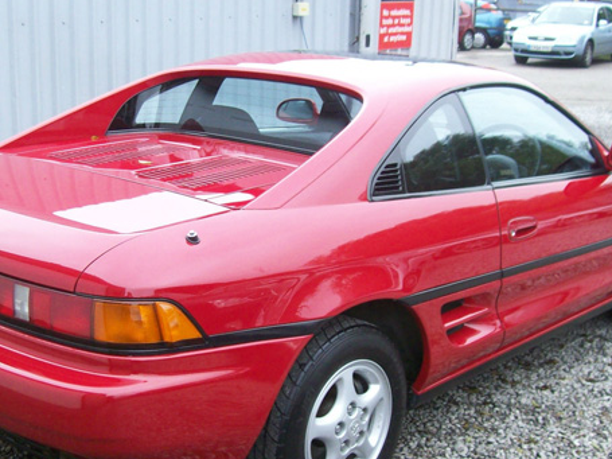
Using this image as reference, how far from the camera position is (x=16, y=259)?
8.21 feet

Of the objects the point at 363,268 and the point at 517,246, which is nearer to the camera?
the point at 363,268

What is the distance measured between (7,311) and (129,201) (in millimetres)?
513

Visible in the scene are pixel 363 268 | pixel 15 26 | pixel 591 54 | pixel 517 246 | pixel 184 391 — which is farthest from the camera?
pixel 591 54

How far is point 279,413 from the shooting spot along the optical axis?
267 cm

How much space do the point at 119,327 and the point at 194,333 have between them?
205 mm

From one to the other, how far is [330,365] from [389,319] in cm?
42

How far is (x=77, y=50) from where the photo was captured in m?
7.61

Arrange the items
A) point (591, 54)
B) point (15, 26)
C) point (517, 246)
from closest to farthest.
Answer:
1. point (517, 246)
2. point (15, 26)
3. point (591, 54)

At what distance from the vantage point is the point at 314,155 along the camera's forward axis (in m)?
3.02

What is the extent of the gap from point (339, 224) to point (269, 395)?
1.90 feet

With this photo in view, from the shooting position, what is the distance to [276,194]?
2.77 meters

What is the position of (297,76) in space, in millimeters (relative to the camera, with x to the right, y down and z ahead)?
(-32, -588, 3487)

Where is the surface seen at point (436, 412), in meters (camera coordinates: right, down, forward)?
(0.55, 0.77, 3.82)

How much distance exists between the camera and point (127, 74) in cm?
800

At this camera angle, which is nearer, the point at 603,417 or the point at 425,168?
the point at 425,168

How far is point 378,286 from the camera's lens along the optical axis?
2881 mm

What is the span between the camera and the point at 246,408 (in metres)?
2.55

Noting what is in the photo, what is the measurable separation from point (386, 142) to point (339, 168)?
0.85 ft

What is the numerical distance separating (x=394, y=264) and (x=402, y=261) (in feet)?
0.15

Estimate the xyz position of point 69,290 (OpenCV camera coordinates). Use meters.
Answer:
(-0.64, 0.16, 2.40)

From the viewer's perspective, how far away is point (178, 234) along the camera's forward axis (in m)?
2.52

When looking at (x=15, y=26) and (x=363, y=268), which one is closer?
(x=363, y=268)
